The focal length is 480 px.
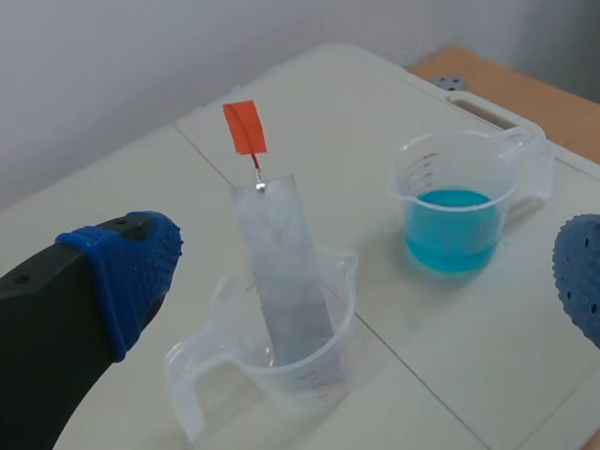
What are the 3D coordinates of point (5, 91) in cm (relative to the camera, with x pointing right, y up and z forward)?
(-37.3, 17.0, 62.3)

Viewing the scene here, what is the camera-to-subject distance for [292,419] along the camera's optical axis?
33.0cm

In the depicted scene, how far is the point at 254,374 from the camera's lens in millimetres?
277

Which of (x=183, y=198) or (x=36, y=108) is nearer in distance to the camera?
(x=183, y=198)

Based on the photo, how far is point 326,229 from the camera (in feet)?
1.45

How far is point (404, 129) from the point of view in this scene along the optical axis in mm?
521

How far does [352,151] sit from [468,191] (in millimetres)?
146

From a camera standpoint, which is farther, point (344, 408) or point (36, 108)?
point (36, 108)

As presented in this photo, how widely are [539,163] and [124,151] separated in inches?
18.12

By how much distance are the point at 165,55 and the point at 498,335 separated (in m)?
0.60

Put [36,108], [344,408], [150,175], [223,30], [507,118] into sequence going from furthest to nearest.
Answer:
1. [223,30]
2. [36,108]
3. [150,175]
4. [507,118]
5. [344,408]

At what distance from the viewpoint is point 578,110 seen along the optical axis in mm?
792

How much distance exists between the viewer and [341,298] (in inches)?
12.08

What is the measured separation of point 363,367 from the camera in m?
0.35

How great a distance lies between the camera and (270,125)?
1.883 ft

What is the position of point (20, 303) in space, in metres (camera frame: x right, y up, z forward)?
(-0.041, -0.012, 0.072)

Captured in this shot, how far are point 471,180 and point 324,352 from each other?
0.688 ft
